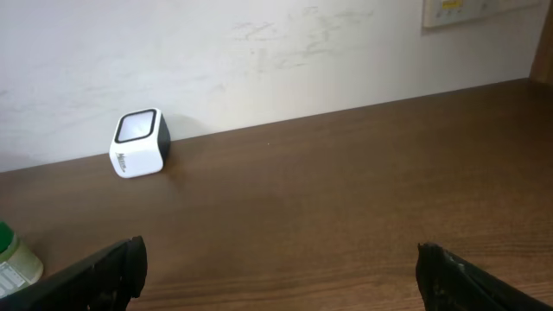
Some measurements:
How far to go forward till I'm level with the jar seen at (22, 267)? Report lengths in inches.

Approximately 6.1 inches

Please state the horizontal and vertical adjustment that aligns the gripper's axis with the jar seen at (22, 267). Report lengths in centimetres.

28.2 centimetres left, then 17.2 centimetres down

